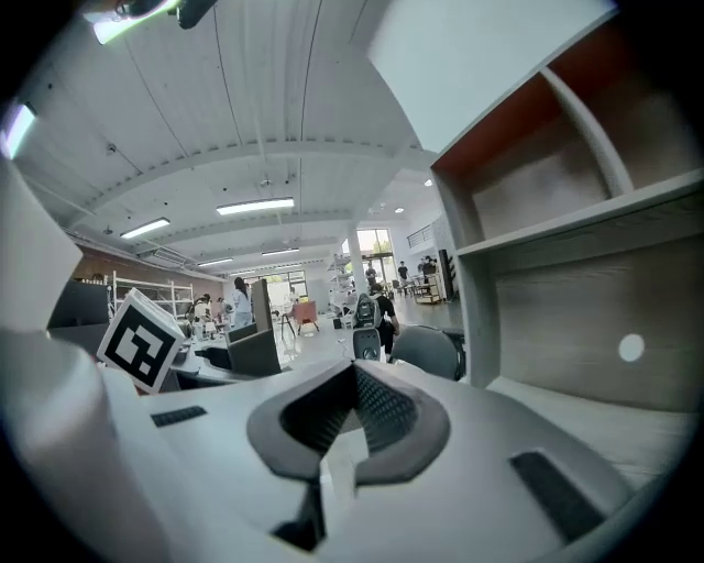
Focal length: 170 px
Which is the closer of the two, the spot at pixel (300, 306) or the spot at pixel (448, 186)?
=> the spot at pixel (448, 186)
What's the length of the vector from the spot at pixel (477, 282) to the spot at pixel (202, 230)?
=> about 4.141 m
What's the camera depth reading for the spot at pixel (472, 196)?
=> about 0.307 m
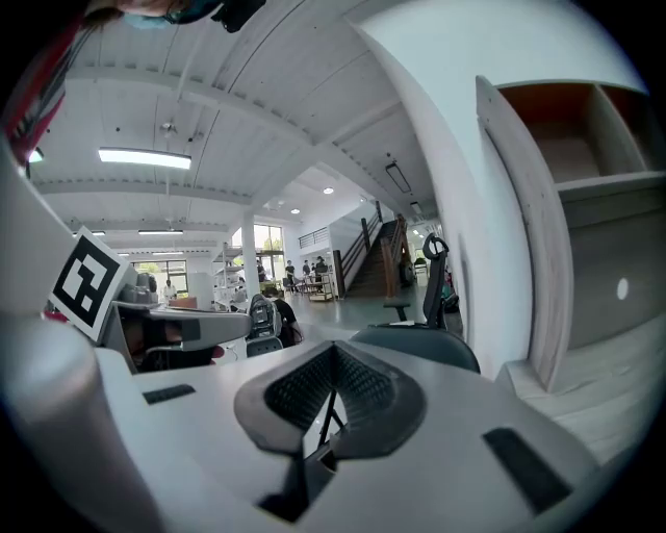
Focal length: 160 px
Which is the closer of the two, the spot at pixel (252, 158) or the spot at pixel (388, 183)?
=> the spot at pixel (252, 158)
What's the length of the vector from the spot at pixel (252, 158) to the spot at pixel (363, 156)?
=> about 1.689 m
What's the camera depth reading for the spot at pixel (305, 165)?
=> about 1.933 m
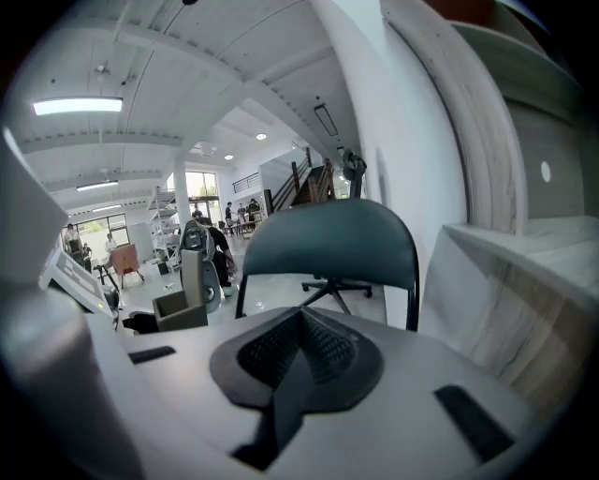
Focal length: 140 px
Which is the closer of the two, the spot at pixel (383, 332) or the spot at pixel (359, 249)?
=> the spot at pixel (383, 332)
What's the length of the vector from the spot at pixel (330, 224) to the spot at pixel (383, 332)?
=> about 0.246 m
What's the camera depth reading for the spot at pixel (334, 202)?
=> about 0.304 m
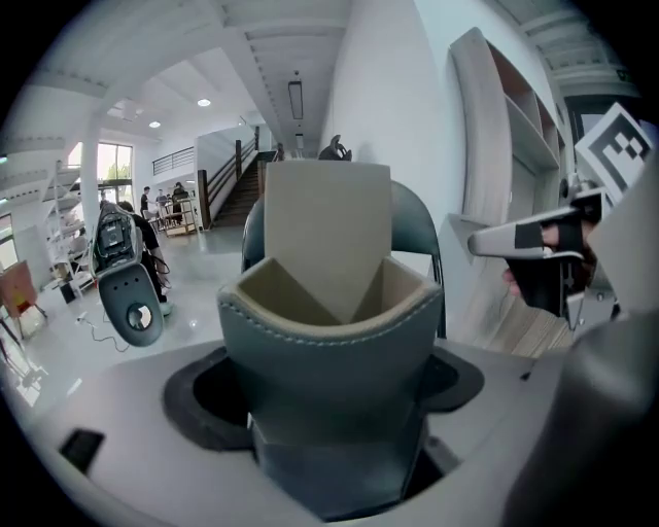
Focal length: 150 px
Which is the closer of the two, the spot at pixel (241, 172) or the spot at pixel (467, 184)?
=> the spot at pixel (467, 184)
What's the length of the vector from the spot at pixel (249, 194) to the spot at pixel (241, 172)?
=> about 1.092 m
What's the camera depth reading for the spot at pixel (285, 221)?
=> about 0.107 m
